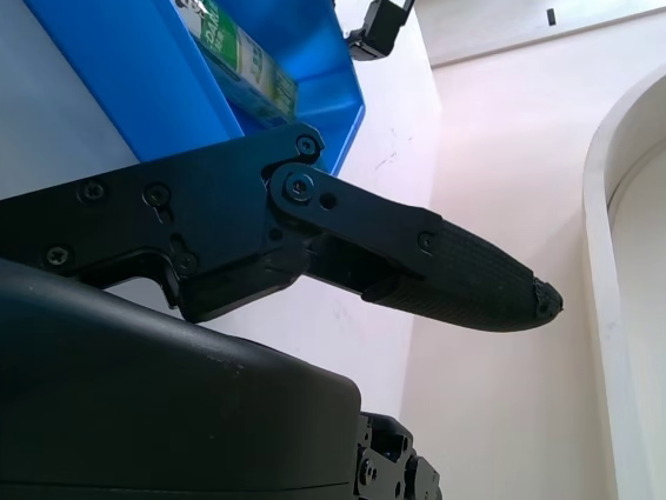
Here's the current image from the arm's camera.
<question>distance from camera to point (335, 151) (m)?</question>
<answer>0.301 m</answer>
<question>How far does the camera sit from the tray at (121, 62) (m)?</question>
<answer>0.211 m</answer>
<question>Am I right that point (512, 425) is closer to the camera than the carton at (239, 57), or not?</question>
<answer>No</answer>
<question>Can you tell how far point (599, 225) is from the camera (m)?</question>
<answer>0.532 m</answer>
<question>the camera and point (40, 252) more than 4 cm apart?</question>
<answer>Yes</answer>
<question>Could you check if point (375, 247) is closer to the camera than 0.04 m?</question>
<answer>No</answer>
